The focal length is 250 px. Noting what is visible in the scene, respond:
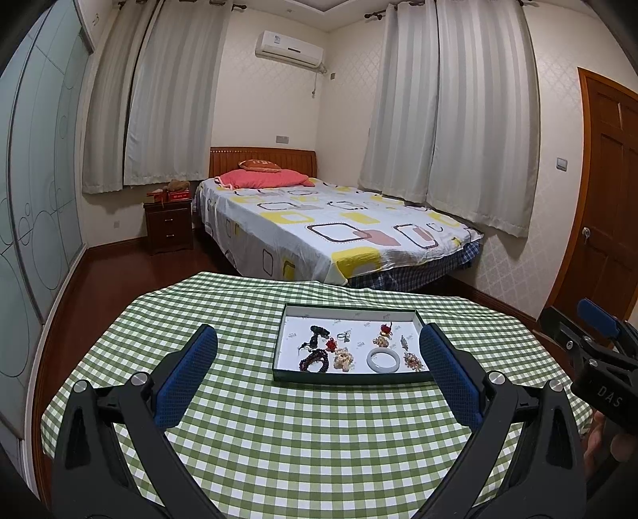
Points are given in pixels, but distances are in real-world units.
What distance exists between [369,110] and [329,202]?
1.40 meters

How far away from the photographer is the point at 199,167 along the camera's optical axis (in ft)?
7.05

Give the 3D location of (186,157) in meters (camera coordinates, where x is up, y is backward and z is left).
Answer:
(1.005, -2.055, 1.332)

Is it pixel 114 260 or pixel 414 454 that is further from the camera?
pixel 114 260

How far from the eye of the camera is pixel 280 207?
141.5 centimetres

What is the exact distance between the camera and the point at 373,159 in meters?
2.23

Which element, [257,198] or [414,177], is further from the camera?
[414,177]

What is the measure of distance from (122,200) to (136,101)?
98.5 cm

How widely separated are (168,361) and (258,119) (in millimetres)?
2960

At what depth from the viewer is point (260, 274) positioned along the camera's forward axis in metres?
1.19

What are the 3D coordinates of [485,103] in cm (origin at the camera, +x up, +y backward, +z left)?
(112.9, -122.2, -121.2)

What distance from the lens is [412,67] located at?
5.303 feet

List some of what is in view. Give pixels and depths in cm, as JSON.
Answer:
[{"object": "tray", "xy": [351, 377], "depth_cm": 39.2}]

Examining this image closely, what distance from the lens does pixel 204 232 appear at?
95.74 inches

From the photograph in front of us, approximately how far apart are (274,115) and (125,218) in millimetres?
2042

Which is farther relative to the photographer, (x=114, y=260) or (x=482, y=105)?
(x=114, y=260)

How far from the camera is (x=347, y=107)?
249.2 cm

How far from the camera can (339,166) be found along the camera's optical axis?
2.80 m
